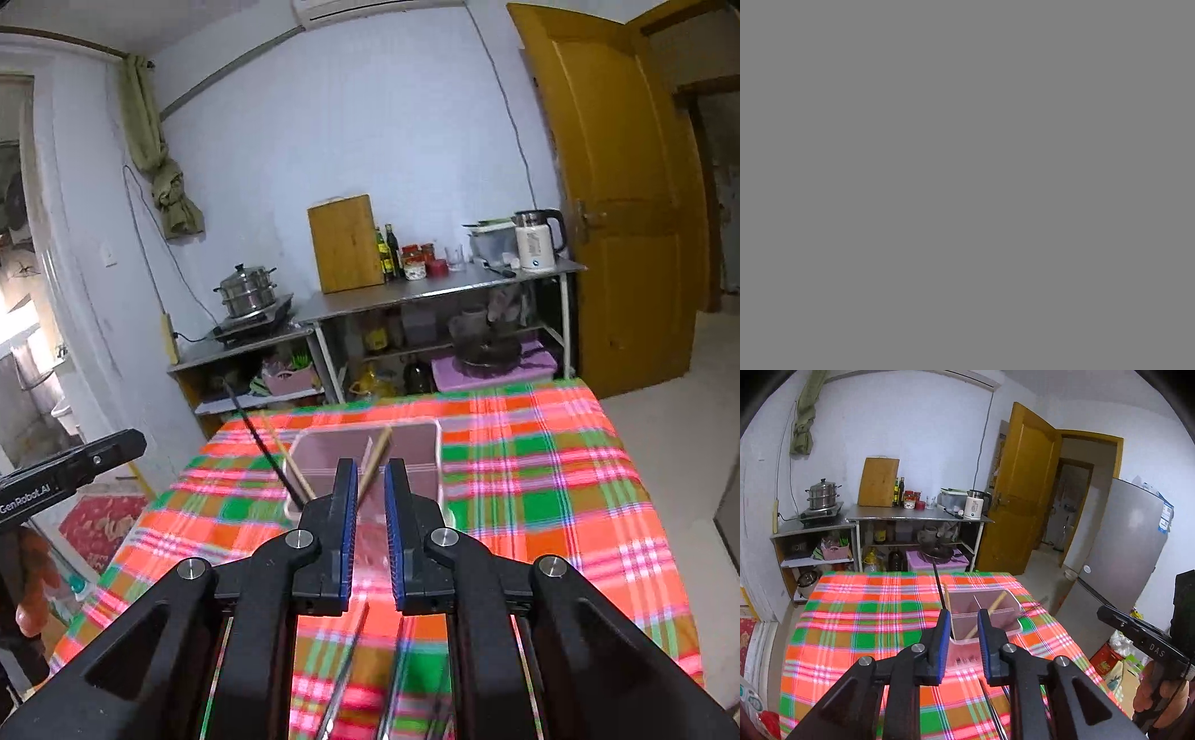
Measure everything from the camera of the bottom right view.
What's the 3D distance the steel shelf near column 922, row 518 to point column 982, row 685?
A. 63 centimetres
B. 113 centimetres
Answer: B. 113 centimetres
Tell me how far into the scene the steel shelf near column 922, row 518 sits, measured from the camera.
A. 179 centimetres
B. 119 centimetres
Answer: B. 119 centimetres
I want to know how far the yellow door near column 1021, row 490 is from the camera.
A. 99 centimetres
B. 158 centimetres
Answer: B. 158 centimetres
I'm checking: point column 982, row 685 further than 70 centimetres from the camera?
A. No
B. Yes
Answer: A. No
Less than 27 centimetres from the camera: is that where point column 1032, row 638 is?
A. No
B. Yes
Answer: A. No
